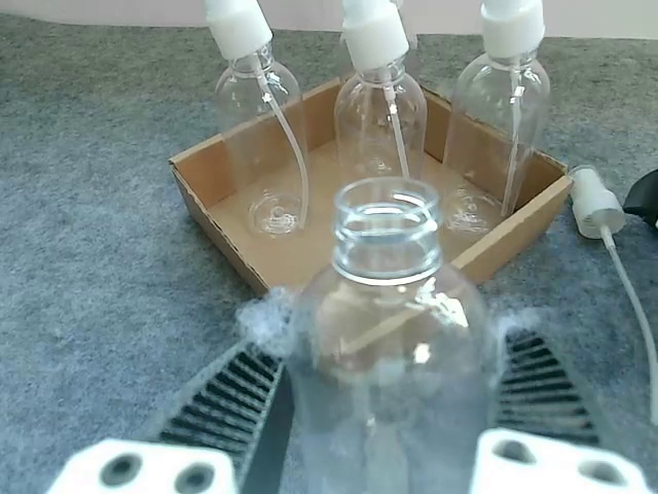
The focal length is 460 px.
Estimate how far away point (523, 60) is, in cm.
18.9
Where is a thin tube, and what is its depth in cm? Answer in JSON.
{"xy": [607, 236], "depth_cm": 25.0}
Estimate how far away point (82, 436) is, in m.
0.208
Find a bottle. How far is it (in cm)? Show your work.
Position in the image: (257, 92)
Endpoints: (220, 121), (303, 110)
Size in pixels = sqrt((303 - 220)^2 + (121 - 110)^2) = 84 px
True size ≈ 4.1 cm
Distance = focal length * true size / size in pixels = 460 * 4.1 / 84 = 22.5 cm
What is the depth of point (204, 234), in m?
0.283
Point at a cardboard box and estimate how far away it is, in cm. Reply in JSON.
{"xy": [286, 261], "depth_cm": 26.2}
